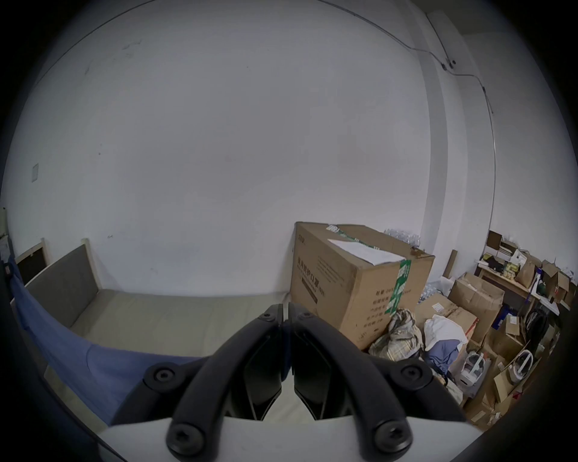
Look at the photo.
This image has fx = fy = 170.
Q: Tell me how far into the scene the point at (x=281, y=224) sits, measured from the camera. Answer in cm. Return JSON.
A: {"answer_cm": 103.0}
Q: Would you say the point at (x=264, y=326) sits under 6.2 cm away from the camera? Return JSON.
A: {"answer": false}
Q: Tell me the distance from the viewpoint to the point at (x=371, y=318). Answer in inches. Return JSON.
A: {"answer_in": 23.3}
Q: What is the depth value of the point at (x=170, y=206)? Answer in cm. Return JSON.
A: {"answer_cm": 80.7}
